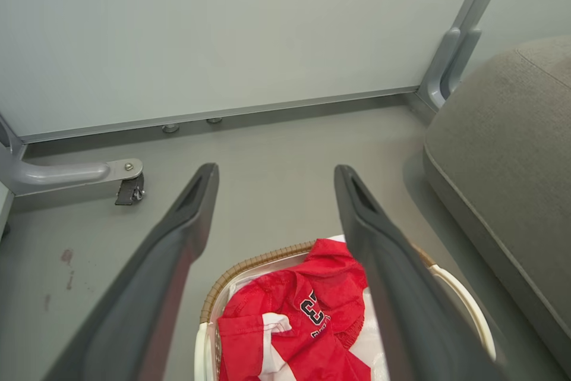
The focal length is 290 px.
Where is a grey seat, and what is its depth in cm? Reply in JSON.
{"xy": [535, 158], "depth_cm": 36.0}
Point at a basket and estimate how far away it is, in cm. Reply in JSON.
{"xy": [279, 260], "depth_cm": 35.6}
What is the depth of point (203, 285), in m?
0.467
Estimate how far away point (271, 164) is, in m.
0.650
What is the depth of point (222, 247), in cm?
51.3
